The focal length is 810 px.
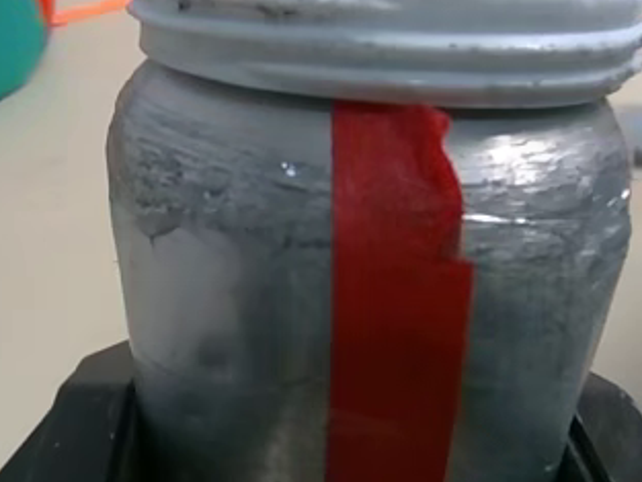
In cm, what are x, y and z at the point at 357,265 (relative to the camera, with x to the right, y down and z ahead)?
(0.3, 0.2, 5.8)

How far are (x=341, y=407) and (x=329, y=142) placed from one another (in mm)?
20

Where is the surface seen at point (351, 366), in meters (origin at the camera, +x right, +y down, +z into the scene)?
(0.002, 0.009, 0.060)

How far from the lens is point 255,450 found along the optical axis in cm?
6.4

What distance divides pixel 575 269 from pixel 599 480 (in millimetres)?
19

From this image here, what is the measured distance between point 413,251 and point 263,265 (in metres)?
0.011

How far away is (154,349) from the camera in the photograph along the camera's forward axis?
0.067m

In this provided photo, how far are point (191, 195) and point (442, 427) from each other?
26mm

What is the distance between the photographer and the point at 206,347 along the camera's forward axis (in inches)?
2.49

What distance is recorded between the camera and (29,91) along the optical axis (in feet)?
1.656

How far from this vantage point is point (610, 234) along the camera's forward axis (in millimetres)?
64

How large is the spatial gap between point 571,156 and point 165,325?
0.034m

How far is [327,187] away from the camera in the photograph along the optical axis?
2.28 inches

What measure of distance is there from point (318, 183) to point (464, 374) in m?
0.018

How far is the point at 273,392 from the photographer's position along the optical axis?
0.062 m

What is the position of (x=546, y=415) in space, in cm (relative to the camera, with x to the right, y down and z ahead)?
(1.8, 1.4, 6.5)

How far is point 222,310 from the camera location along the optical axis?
6.1cm

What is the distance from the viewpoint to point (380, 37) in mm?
58
